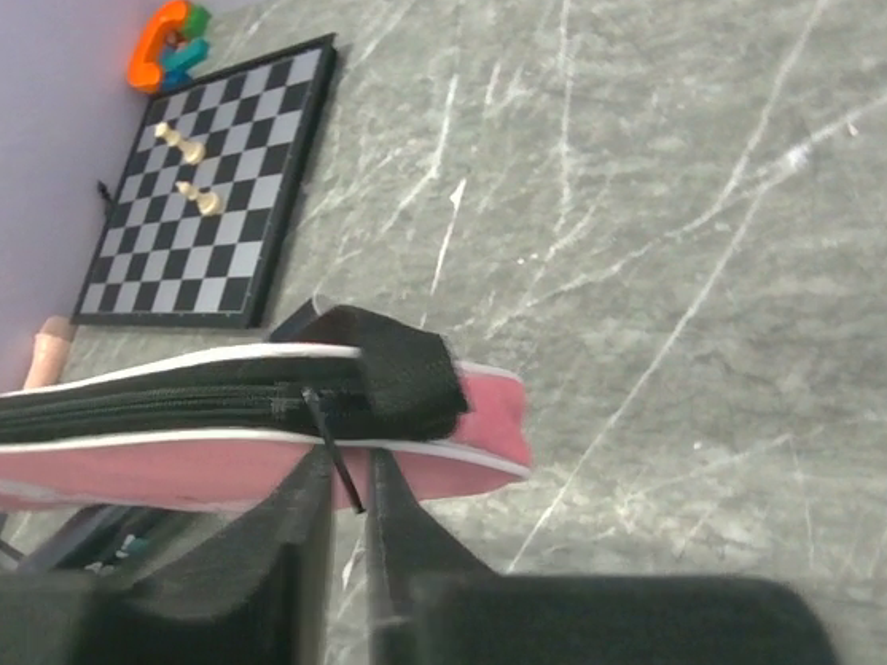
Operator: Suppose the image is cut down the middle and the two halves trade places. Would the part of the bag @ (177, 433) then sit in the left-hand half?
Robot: no
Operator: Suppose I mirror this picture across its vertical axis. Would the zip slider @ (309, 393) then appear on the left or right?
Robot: right
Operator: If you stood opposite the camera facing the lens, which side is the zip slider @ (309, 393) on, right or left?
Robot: right
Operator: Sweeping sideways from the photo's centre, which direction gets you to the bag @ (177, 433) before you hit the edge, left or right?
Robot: left
